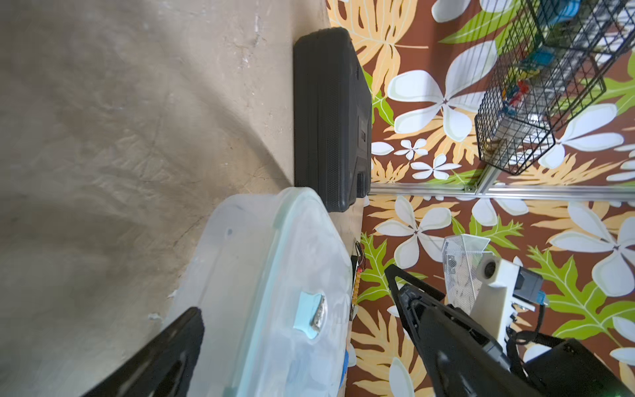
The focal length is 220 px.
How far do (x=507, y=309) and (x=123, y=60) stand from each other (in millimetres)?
351

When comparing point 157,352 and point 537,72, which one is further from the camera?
point 537,72

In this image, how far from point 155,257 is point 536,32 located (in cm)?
45.5

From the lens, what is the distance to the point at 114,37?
0.10m

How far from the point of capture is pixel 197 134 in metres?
0.14

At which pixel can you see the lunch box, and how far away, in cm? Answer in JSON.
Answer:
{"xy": [271, 275], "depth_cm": 10.4}

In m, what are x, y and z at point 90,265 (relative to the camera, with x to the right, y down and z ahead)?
(-0.093, 0.027, 0.092)

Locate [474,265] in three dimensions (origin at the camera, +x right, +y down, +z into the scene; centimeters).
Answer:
(46.6, 19.4, 65.3)

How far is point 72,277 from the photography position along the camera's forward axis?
0.09 meters

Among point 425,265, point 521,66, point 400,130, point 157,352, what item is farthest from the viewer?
point 425,265

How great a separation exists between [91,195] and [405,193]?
90.0 cm

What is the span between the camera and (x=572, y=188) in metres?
0.70

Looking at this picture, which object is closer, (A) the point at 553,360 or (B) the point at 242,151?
(B) the point at 242,151

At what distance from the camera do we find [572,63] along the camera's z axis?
0.26m

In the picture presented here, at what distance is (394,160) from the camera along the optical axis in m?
0.76

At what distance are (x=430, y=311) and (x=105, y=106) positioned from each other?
0.16m

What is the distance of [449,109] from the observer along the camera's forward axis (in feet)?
1.78

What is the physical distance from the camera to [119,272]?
0.333 feet
